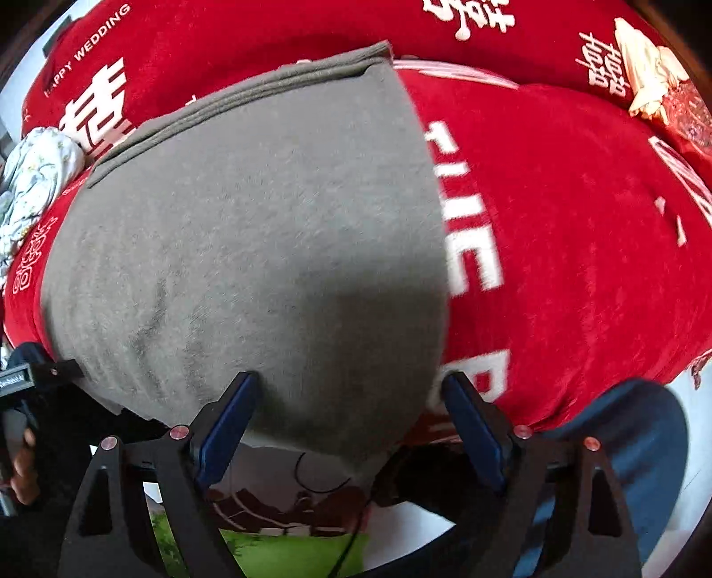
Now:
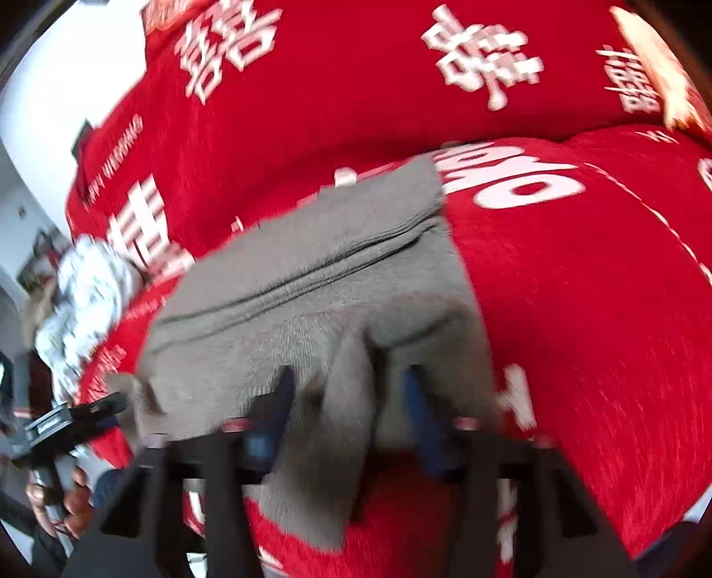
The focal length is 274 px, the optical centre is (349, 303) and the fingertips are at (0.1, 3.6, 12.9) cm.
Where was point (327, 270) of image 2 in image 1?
[266, 85]
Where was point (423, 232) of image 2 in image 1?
[369, 66]
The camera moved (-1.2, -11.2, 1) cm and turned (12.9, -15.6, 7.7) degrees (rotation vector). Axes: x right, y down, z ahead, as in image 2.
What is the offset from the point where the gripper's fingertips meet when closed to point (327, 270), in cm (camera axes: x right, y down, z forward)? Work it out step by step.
Match in image 1: (266, 85)
Lens distortion: too large to triangulate
Depth ≈ 21.3 cm
Right of the camera = (x - centre x) · depth / focal length = (327 - 349) · 21.3 / 274 = -1.7 cm
Down from the camera = (y - centre y) · depth / focal length = (270 - 303) · 21.3 / 274 = -2.6 cm
Offset = (right, down, depth) - fingertips = (-1.7, -2.6, 21.3) - (0.1, 3.6, 12.9) = (-1.8, -6.2, 8.4) cm
Is that point where the fingertips would close? no
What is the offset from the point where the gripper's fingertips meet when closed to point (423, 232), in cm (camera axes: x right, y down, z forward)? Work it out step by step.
Match in image 1: (369, 66)
Lens distortion: too large to triangulate
Depth ≈ 19.1 cm
Right of the camera ≈ 5.5 cm
Down from the camera ≈ -5.2 cm
Offset = (right, down, depth) - fingertips = (5.5, -5.2, 19.1) - (0.1, 3.6, 12.9) = (5.4, -8.8, 6.2) cm
Is that point where the fingertips would close? no
